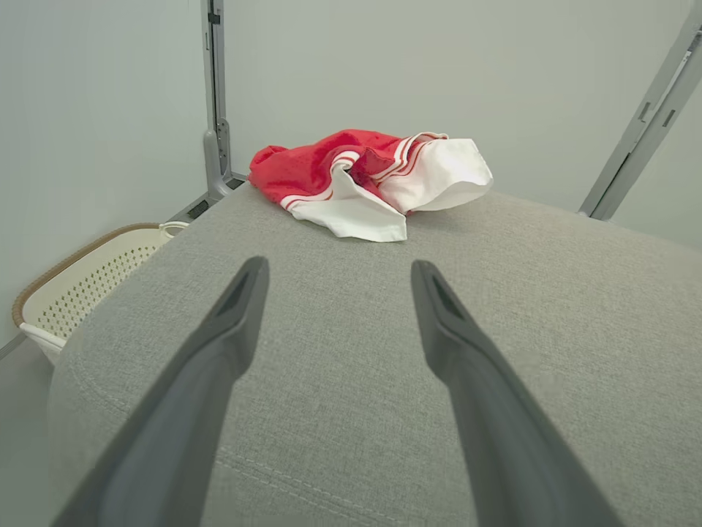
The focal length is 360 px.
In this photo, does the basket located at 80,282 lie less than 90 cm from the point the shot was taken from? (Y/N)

Y.

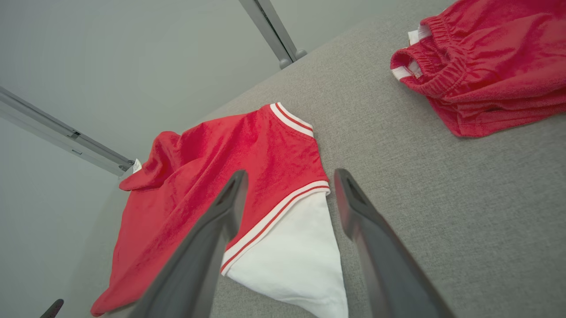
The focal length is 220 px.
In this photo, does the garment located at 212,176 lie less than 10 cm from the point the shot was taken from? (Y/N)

N.

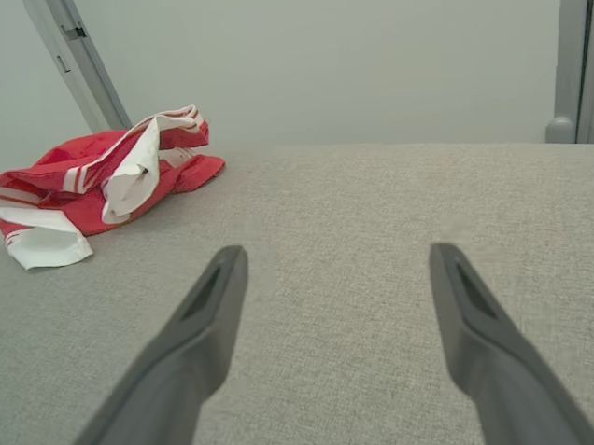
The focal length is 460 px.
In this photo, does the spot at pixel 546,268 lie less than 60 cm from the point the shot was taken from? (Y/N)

Y.

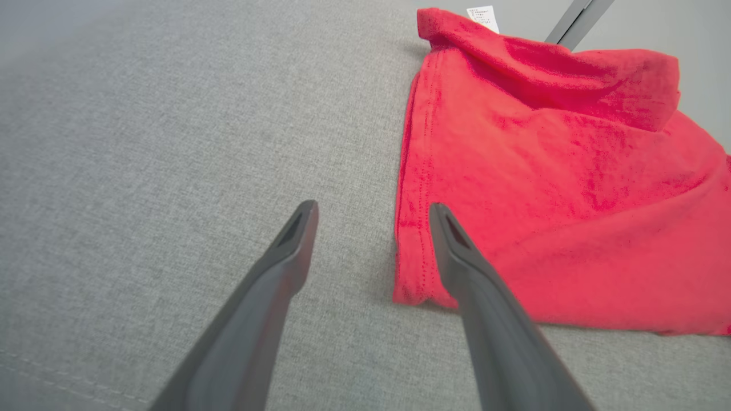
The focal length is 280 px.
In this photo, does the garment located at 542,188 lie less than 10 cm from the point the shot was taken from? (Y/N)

N.

